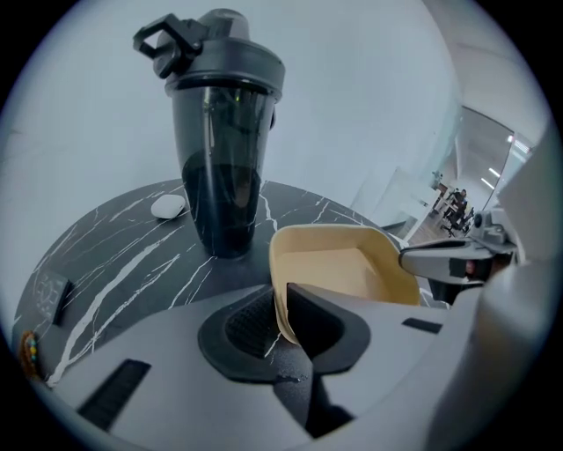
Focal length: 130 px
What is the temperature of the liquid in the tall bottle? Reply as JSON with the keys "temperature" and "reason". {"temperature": null, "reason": "The photo can't show how warm or cold the liquid is."}
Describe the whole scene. A gripper is reaching over a dark round table with white marble-like veins, where several items sit in front of a pale wall. Off to the right, another robotic gripper is visible, with a brightly lit room in the background.
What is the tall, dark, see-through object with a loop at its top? A shaker bottle
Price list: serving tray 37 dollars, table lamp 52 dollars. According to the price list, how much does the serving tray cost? 37 dollars
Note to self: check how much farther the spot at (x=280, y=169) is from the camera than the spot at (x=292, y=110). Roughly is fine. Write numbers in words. One hundred fifty-six millimetres.
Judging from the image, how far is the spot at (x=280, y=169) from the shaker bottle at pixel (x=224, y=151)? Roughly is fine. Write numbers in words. Five hundred forty millimetres.
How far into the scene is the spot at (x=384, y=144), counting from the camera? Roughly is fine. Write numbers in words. Six hundred fifty-three millimetres.
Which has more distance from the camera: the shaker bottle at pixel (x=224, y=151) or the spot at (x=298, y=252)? The spot at (x=298, y=252).
